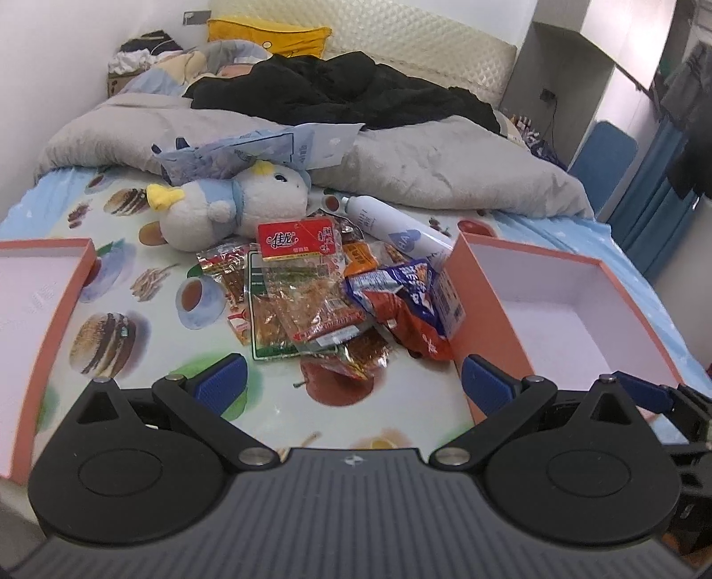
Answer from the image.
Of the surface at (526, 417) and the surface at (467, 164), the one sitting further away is the surface at (467, 164).
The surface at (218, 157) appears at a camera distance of 41.4 cm.
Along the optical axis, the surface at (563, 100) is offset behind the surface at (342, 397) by 129.5 cm.
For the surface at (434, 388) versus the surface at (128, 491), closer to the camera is the surface at (128, 491).
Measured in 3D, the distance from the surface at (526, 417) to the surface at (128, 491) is 9.0 cm.
